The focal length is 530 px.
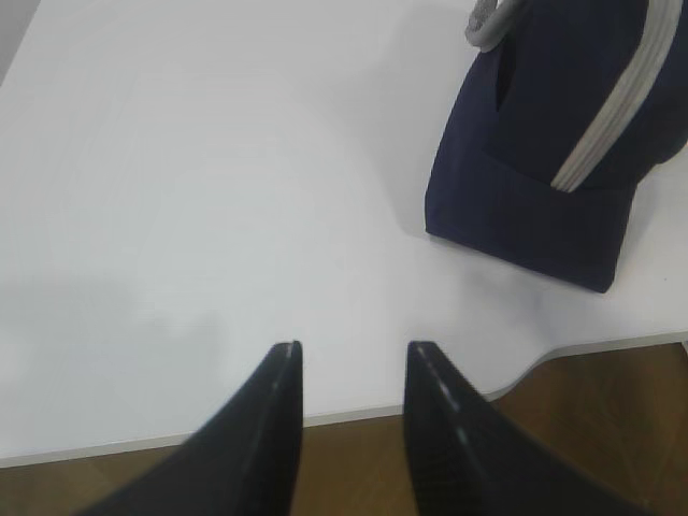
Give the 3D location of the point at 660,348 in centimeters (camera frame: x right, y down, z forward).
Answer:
(22.1, 7.5, 37.3)

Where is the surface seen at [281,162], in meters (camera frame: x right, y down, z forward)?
(-0.056, -0.069, 0.463)

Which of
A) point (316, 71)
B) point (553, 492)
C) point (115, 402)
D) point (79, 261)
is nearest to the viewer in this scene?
point (553, 492)

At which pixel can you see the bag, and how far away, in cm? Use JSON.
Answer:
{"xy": [549, 162], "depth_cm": 29.6}

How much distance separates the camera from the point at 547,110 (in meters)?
0.28

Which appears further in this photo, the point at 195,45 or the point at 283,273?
the point at 195,45

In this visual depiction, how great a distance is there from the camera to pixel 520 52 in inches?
11.00

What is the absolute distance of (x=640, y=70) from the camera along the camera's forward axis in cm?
25.0

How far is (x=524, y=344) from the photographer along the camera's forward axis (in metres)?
0.35

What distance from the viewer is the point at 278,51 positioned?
0.57 metres

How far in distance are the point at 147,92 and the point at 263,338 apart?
0.31 metres

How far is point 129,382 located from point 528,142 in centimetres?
28.5

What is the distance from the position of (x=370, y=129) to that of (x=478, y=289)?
19.0 cm

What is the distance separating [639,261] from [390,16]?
380 millimetres

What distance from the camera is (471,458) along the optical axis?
0.07 m

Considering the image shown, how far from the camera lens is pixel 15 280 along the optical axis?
0.39 meters

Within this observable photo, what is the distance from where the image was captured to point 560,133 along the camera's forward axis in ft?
0.93

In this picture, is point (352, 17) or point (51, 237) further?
point (352, 17)
